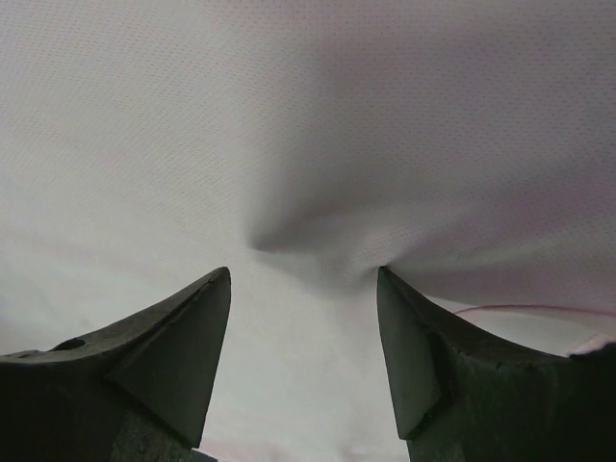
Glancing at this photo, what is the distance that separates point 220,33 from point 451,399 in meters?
0.10

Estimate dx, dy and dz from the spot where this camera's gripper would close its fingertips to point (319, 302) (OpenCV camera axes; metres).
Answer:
(0.007, 0.015, 0.024)

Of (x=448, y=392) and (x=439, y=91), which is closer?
(x=448, y=392)

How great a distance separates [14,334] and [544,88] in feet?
1.41

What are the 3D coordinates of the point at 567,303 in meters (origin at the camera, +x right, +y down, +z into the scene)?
(0.089, 0.026, 0.132)

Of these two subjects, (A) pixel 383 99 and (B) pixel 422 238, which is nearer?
(A) pixel 383 99

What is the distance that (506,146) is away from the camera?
0.10 metres

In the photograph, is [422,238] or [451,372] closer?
[451,372]

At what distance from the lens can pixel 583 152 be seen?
96 mm

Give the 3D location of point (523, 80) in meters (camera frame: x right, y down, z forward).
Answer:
(0.049, -0.035, 0.089)

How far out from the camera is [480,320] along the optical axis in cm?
15.1

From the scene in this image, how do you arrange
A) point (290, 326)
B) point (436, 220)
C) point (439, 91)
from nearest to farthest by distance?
point (439, 91) → point (436, 220) → point (290, 326)

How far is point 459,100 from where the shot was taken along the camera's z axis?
9.6 cm

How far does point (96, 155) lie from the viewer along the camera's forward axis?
0.15 m

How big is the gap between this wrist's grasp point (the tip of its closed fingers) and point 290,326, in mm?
56

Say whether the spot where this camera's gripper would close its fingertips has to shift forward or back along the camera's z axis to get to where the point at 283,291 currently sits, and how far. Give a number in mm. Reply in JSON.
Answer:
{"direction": "forward", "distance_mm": 26}

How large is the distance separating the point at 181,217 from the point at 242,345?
3.88 inches

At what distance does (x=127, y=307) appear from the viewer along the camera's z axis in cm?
23.3

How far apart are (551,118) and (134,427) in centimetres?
11.7

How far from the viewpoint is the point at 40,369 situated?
48mm

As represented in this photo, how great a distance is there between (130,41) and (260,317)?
13.5cm

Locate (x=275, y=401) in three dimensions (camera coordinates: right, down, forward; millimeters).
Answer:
(-29, 124, 271)

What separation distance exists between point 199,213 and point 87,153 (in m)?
0.05

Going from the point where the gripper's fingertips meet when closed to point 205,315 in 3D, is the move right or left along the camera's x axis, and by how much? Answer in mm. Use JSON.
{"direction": "left", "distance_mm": 29}

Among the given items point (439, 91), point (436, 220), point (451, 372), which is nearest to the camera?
point (451, 372)

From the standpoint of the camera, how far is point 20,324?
0.31 m

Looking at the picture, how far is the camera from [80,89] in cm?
12.8
